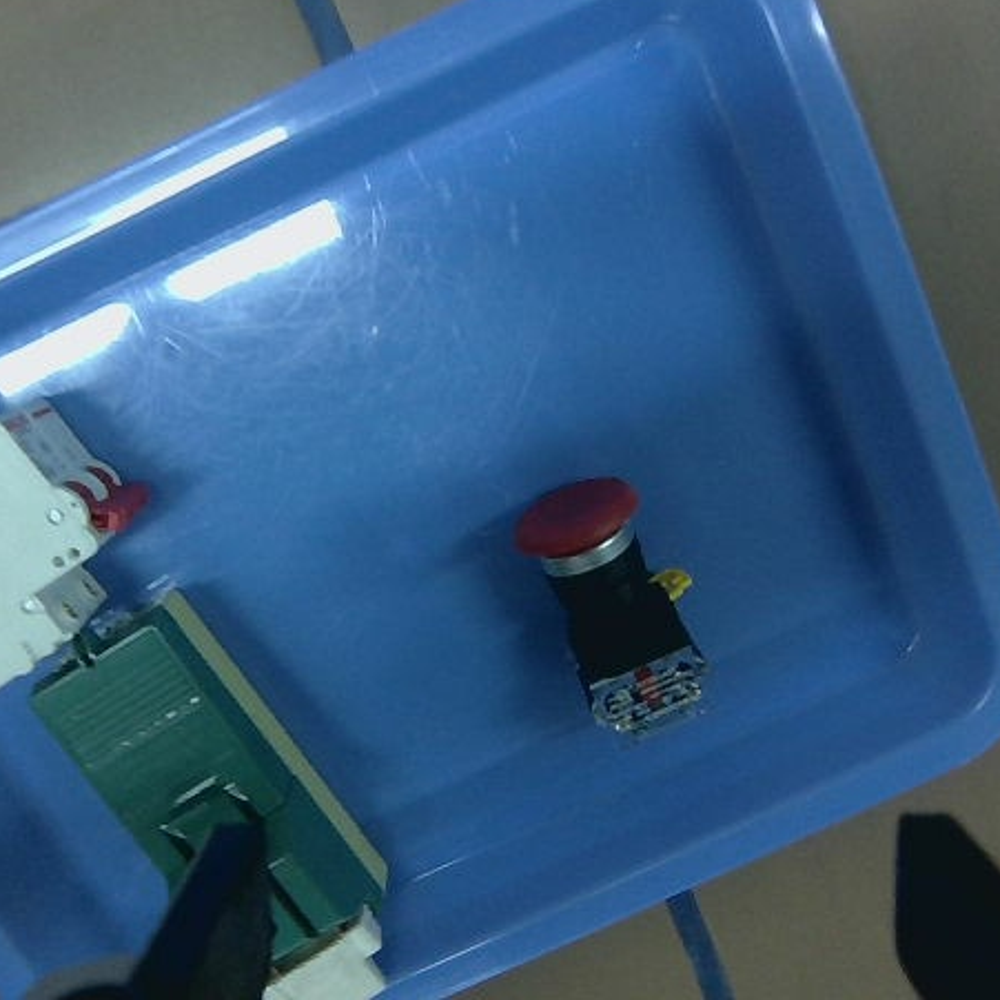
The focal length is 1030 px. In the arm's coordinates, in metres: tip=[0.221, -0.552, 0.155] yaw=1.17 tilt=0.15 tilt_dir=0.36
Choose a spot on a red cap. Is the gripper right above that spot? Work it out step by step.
Red cap: at (568, 522)
Going straight down, the gripper lands at: (483, 541)
Offset right in the picture ≈ 0.021 m
Offset up in the picture ≈ 0.013 m
Picture right, in the arm's axes = (cos(yaw), sin(yaw)) = (cos(1.17), sin(1.17)) = (0.390, 0.921)
Picture up, in the arm's axes = (-sin(yaw), cos(yaw)) = (-0.921, 0.390)
Move = offset right · picture right + offset up · picture up = 0.021 · (0.390, 0.921) + 0.013 · (-0.921, 0.390) = (-0.004, 0.024) m
Target = tip + move = (0.221, -0.552) + (-0.004, 0.024) = (0.217, -0.528) m
Length of the move = √((-0.004)² + 0.024²) = 0.024 m
Lined up (within 0.02 m)? 0.024 ≥ 0.02, so no
